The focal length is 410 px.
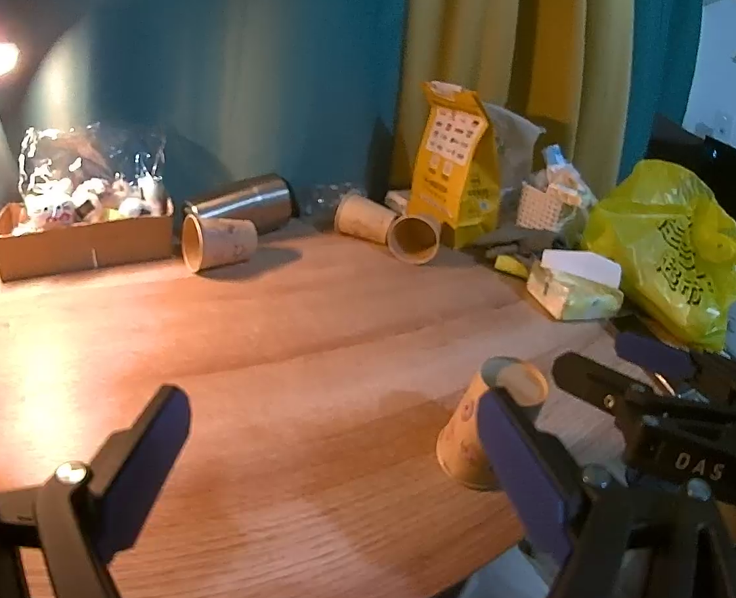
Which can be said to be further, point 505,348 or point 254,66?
point 254,66

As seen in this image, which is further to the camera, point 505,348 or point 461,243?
point 461,243

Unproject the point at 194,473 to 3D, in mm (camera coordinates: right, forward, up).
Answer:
(-119, 243, -124)

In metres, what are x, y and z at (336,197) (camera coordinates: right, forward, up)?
(-0.051, 0.647, 0.167)

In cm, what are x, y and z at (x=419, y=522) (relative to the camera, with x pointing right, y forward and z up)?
(3.9, 24.5, -15.4)

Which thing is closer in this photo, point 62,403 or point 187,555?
point 187,555

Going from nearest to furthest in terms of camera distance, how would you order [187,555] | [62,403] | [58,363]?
[187,555]
[62,403]
[58,363]

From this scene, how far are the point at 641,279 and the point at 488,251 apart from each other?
24.6cm

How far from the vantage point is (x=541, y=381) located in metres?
0.267

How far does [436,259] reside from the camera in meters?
0.611

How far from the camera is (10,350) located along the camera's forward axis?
277 mm

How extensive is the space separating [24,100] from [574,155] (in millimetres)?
1045

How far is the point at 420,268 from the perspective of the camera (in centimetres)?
57.9

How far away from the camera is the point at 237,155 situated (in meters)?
0.598

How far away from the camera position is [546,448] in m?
0.086

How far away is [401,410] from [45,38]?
62.3 cm

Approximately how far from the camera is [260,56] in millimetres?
516

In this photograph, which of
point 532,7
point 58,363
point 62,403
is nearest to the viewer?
point 62,403

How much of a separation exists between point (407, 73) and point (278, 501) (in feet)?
2.341

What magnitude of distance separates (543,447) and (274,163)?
626mm

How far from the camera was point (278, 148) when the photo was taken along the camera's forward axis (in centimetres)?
61.1

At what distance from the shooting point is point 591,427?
342mm
